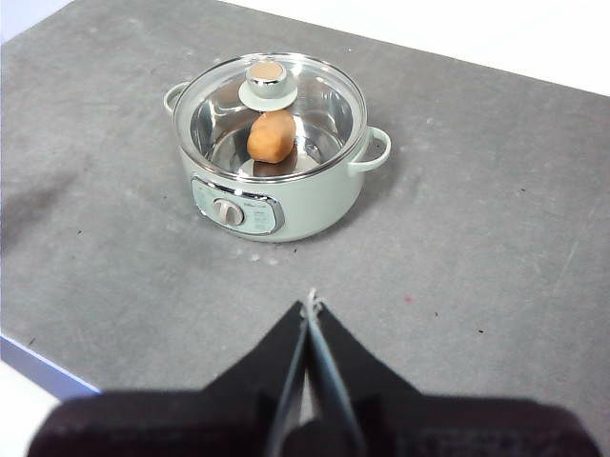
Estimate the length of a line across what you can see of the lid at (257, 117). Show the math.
Actual size ≈ 24.1 cm
Edge pixels: (173, 117), (365, 117)
Apparent size = 365 - 173 = 192 px
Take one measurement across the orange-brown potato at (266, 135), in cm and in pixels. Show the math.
Actual size ≈ 6.0 cm
Edge pixels: (250, 133), (294, 139)
Apparent size = sqrt((294 - 250)^2 + (139 - 133)^2) = 44 px
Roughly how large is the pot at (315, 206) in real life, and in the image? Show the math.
Actual size ≈ 25.5 cm
Edge pixels: (254, 53), (313, 235)
Apparent size = sqrt((313 - 254)^2 + (235 - 53)^2) = 191 px
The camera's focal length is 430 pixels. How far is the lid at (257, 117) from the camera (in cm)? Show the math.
Depth = focal length * actual size / apparent size = 430 * 24.1 / 192 = 54.0 cm
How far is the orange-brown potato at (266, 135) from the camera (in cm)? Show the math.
Depth = focal length * actual size / apparent size = 430 * 6.0 / 44 = 58.6 cm
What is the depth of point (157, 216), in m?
0.605
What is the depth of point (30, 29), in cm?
88.7
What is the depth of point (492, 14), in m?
0.743
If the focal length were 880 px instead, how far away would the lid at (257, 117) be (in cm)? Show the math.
Depth = focal length * actual size / apparent size = 880 * 24.1 / 192 = 110.5 cm
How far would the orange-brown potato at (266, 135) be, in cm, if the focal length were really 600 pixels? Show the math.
Depth = focal length * actual size / apparent size = 600 * 6.0 / 44 = 81.8 cm
